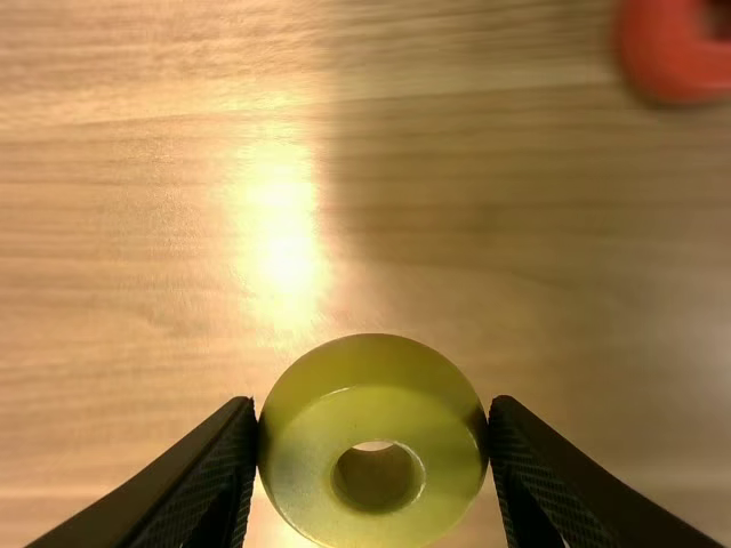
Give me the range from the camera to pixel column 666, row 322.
6.4 inches.
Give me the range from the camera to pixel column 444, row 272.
6.2 inches.
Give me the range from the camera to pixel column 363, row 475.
3.8 inches.
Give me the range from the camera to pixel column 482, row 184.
5.7 inches.
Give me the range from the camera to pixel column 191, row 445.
2.8 inches.
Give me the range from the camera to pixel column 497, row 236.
5.9 inches.
